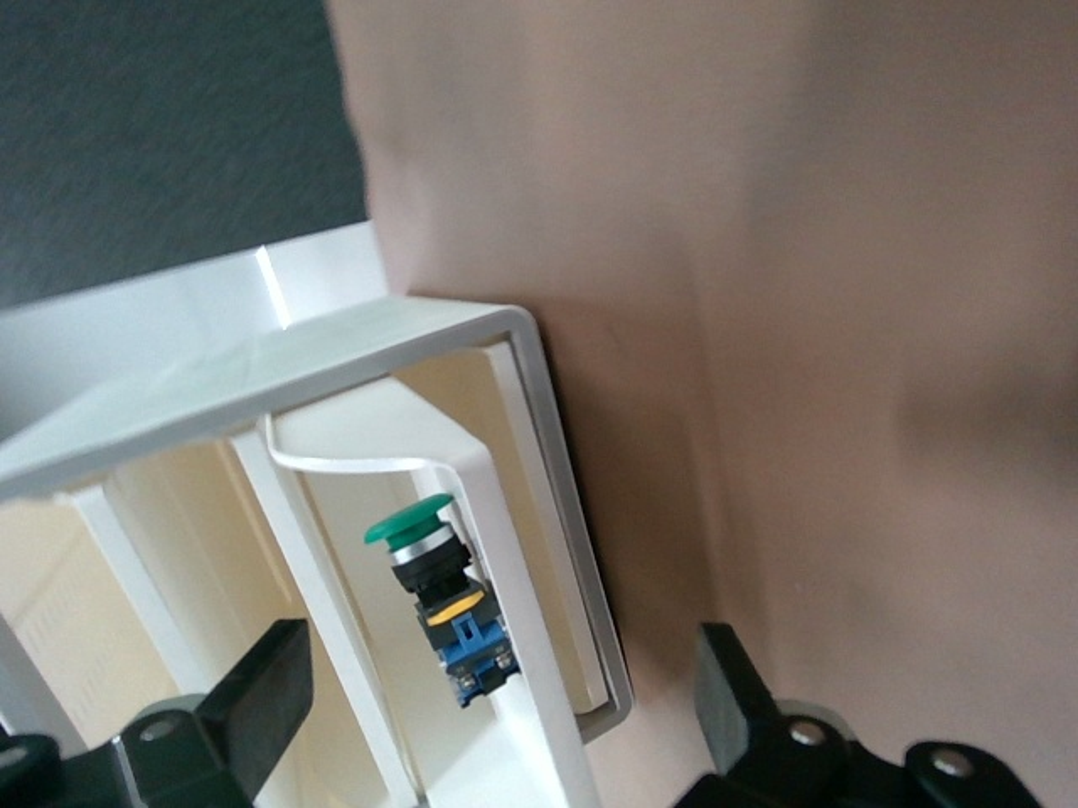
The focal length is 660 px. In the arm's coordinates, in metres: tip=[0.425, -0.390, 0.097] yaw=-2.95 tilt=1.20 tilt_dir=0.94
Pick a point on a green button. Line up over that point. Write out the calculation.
Green button: at (410, 526)
Spot straight below the gripper: (805, 500)
Offset right in the image ≈ -0.098 m
Offset up in the image ≈ -0.062 m
Image right, in the arm's axes = (cos(yaw), sin(yaw)) = (cos(-2.95), sin(-2.95)) = (-0.982, -0.190)
Image up, in the arm's axes = (-sin(yaw), cos(yaw)) = (0.190, -0.982)
Move = offset right × image right + offset up × image up = -0.098 × (-0.982, -0.190) + (-0.062) × (0.190, -0.982) = (0.084, 0.080) m
Target = tip + move = (0.425, -0.390) + (0.084, 0.080) = (0.509, -0.310) m
Length of the move = √(0.084² + 0.080²) = 0.116 m
Lined up already (within 0.02 m)? 0.116 ≥ 0.02, so no
